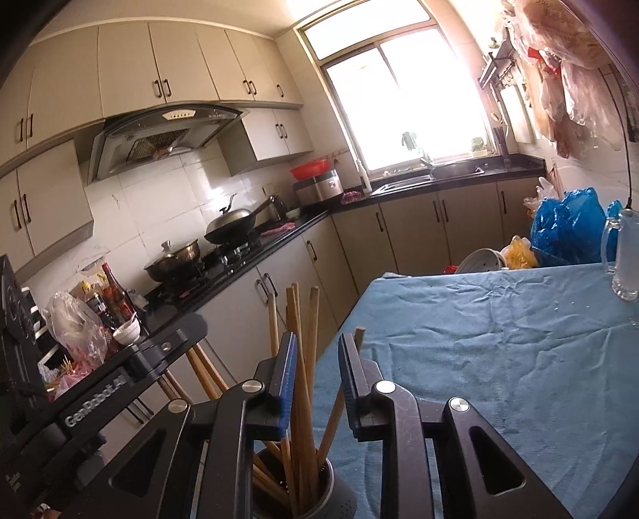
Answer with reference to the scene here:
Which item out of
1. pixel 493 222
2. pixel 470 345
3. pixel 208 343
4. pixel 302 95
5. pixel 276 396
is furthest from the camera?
pixel 302 95

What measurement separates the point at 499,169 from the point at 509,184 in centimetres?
15.4

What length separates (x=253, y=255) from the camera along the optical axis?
1.110 m

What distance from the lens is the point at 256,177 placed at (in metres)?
1.840

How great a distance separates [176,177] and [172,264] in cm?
71.4

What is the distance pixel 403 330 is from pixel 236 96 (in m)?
1.621

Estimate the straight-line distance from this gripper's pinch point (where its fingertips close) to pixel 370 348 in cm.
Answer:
29.8

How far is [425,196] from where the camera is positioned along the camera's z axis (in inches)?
49.56

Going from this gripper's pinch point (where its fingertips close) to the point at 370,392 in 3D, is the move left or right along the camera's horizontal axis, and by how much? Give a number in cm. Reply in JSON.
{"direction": "right", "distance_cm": 1.8}

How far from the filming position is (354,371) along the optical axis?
0.297 ft

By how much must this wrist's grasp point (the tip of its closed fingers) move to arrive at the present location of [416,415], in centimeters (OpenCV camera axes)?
(3.1, 0.7, -6.6)

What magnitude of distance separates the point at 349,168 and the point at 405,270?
3.307ft

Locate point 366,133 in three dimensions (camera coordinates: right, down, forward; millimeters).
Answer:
(442, -1212, 1811)

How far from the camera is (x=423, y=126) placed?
1.522 metres

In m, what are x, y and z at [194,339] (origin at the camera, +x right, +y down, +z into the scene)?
(-0.075, 0.040, 0.137)

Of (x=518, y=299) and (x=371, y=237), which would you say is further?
(x=371, y=237)

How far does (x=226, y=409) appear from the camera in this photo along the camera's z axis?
0.068m

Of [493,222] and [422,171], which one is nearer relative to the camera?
[493,222]

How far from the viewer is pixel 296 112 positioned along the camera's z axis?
1.824 m

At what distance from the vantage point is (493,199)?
3.413 ft

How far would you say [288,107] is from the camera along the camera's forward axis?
1723 millimetres

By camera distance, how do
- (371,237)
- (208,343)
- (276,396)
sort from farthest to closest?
(371,237), (208,343), (276,396)

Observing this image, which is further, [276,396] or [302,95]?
[302,95]

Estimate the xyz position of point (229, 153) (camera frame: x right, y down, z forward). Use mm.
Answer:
(-622, -889, 1541)

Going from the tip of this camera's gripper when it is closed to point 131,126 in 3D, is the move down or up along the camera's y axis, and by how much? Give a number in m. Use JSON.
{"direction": "up", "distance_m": 0.659}

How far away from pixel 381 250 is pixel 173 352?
1.579m

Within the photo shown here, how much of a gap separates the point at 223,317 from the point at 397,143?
181.2cm
